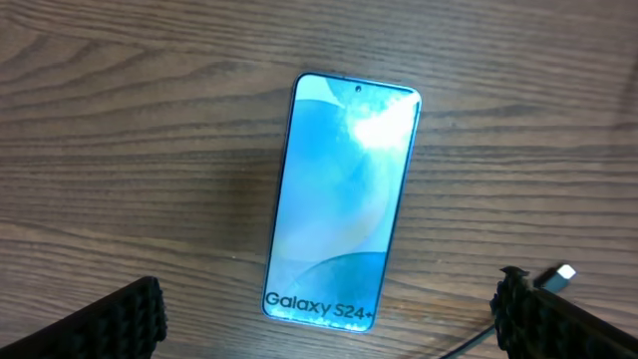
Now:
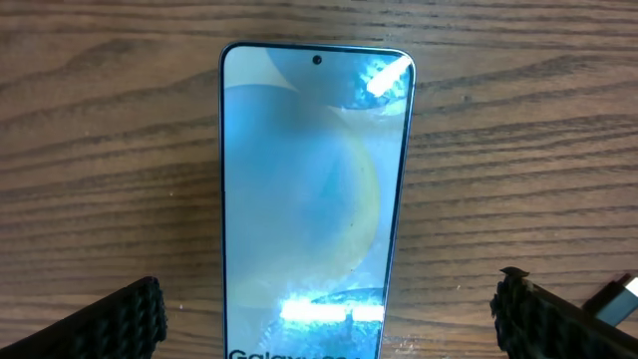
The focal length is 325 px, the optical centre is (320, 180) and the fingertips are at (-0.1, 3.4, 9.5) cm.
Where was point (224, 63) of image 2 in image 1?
[297, 84]
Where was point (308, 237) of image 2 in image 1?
[339, 210]
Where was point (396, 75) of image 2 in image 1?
[408, 105]
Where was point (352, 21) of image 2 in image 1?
[381, 67]
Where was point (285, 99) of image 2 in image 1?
[335, 112]
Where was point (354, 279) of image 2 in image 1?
[366, 244]
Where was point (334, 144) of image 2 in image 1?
[363, 146]
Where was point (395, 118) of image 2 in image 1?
[405, 133]
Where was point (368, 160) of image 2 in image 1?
[384, 159]
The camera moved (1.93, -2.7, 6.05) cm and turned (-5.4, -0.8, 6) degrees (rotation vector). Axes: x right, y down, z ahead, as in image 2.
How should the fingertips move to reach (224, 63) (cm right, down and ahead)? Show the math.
In image 1: (297, 84)
Lens distortion: small
Corrected for the turn = (297, 84) rotated by (5.4, 0.8, -6) degrees = (289, 53)
Disparity in x = 289 − 224 = 65 px
Pixels from centre = 289 − 320 = -31 px
Depth = (focal length × move right − pixels from centre × move ahead) / disparity = (325 × 1.93 − (-31) × 6.05) / 65 = (627.25 − (-187.55)) / 65 = 814.8 / 65 = 12.5 cm
Right of the camera = (x − centre x) × depth / focal length = (224 − 320) × 12.5 / 325 = -3.7 cm
Down from the camera = (y − centre y) × depth / focal length = (63 − 180) × 12.5 / 325 = -4.5 cm
Offset = (right, down, depth) − fingertips = (-3.7, -4.5, 12.5) − (-0.1, 3.4, 9.5) = (-3.6, -7.9, 3.0) cm
Would the fingertips close on that exact spot? no
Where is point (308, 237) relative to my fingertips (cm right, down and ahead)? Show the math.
In image 1: (339, 210)
Lens distortion: small
Corrected for the turn = (339, 210) rotated by (5.4, 0.8, -6) degrees = (345, 177)
Disparity in y = 177 − 237 = -60 px
Pixels from centre = 177 − 180 = -3 px
Depth = (focal length × move down − pixels from centre × move ahead) / disparity = (325 × (-2.7) − (-3) × 6.05) / (-60) = (-877.5 − (-18.15)) / (-60) = -859.35 / (-60) = 14.3 cm
Right of the camera = (x − centre x) × depth / focal length = (308 − 320) × 14.3 / 325 = -0.5 cm
Down from the camera = (y − centre y) × depth / focal length = (237 − 180) × 14.3 / 325 = 2.5 cm
Offset = (right, down, depth) − fingertips = (-0.5, 2.5, 14.3) − (-0.1, 3.4, 9.5) = (-0.4, -0.9, 4.8) cm
Would the fingertips close on that exact spot? no
